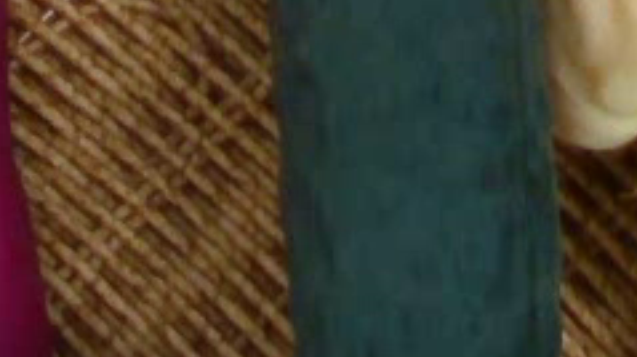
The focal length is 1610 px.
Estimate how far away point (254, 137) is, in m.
0.282
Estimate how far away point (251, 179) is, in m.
0.280
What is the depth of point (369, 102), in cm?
19.1
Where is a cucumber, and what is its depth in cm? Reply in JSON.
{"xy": [419, 209], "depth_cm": 18.8}
